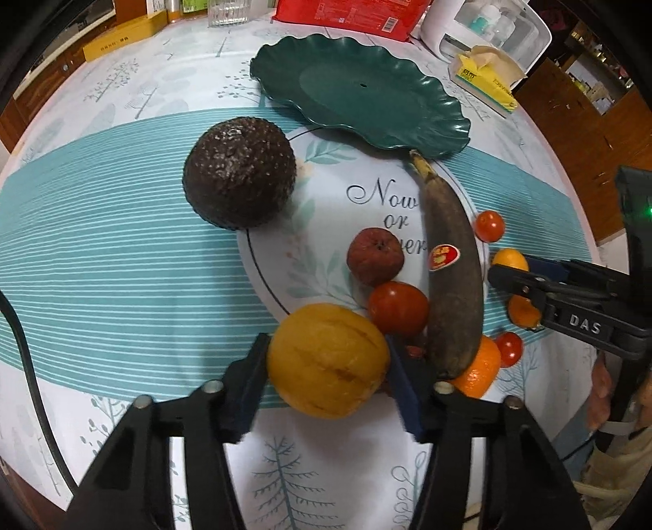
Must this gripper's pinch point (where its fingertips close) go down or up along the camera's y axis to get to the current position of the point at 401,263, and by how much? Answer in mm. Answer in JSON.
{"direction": "up", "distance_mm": 42}

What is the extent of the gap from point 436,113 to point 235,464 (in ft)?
1.19

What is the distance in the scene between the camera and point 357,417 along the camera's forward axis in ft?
0.41

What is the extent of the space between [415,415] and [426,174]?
0.16 m

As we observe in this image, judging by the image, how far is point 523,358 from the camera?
0.17 m

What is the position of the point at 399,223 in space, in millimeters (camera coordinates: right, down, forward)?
(54, -38, 171)

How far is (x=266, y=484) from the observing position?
0.10 meters

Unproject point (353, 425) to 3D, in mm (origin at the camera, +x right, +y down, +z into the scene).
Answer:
(17, 85, 125)

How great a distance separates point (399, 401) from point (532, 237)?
0.886ft

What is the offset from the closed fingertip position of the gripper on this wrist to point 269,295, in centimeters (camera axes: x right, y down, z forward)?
(-3.0, -2.4, 0.6)

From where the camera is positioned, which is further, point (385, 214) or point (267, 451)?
point (385, 214)

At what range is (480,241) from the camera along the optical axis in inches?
7.38

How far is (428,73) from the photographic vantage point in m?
0.29

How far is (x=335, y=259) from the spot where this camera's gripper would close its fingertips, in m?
0.05

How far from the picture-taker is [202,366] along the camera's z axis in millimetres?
117

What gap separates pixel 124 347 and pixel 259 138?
13.7 cm

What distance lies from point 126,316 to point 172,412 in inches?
3.34

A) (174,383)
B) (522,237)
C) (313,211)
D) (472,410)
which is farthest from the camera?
(522,237)

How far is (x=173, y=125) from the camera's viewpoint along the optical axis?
15.7 cm

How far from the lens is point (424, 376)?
0.272 feet

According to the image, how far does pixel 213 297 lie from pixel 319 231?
0.07 m

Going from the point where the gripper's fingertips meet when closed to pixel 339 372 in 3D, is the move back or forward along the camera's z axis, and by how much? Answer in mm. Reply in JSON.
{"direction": "back", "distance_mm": 45}

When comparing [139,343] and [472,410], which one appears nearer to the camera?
[472,410]

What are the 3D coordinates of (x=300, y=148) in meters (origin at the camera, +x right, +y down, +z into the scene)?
(-0.018, -0.097, 0.173)

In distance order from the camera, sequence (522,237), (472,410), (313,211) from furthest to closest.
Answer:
1. (522,237)
2. (313,211)
3. (472,410)

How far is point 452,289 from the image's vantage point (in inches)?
4.73

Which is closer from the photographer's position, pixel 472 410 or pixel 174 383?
pixel 472 410
